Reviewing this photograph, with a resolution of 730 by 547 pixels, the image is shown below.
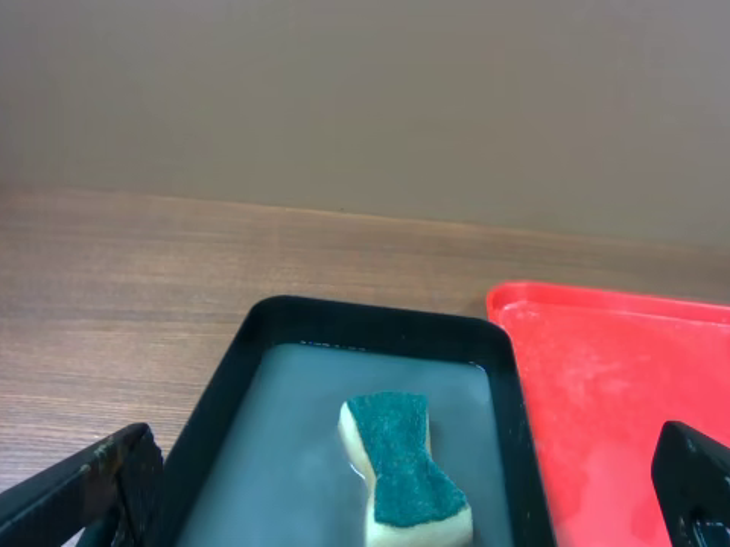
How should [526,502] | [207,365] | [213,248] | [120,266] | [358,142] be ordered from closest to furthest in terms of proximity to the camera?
[526,502] → [207,365] → [120,266] → [213,248] → [358,142]

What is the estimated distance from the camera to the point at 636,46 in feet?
1.675

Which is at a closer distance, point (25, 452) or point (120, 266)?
point (25, 452)

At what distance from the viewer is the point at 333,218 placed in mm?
615

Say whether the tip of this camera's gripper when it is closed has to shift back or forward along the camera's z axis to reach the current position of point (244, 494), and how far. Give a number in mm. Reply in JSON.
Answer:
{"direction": "forward", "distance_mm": 177}

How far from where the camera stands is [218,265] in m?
0.492

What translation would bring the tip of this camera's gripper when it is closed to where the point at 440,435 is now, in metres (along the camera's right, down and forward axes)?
(0.041, 0.070, 0.219)

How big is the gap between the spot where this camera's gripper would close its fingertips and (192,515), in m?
0.210

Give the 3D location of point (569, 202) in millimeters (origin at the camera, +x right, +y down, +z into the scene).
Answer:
(261, -90, 609)

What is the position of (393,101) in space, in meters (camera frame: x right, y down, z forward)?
(0.033, -0.196, 0.560)

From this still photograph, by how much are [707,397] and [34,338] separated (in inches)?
20.03

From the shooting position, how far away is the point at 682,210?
0.605 m

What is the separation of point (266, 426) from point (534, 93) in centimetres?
45.6

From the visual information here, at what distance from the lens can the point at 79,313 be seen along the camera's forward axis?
0.408 metres

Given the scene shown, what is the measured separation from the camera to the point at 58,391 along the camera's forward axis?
334 mm

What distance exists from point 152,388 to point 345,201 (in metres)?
0.353

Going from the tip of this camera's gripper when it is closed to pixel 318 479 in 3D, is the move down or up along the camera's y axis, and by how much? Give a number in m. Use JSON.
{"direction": "down", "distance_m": 0.083}

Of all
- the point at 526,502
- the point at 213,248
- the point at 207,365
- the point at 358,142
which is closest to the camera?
the point at 526,502

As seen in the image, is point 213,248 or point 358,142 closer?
point 213,248

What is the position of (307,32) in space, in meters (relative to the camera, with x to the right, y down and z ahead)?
(-0.059, -0.256, 0.530)

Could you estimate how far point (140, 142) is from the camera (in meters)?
0.603

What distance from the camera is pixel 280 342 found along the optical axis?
15.10 inches

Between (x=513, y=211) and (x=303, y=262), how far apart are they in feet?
0.932

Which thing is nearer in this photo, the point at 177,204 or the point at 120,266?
the point at 120,266

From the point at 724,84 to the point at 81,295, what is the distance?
69.3cm

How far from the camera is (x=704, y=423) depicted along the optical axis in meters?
0.336

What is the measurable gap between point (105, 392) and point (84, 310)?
10.6 centimetres
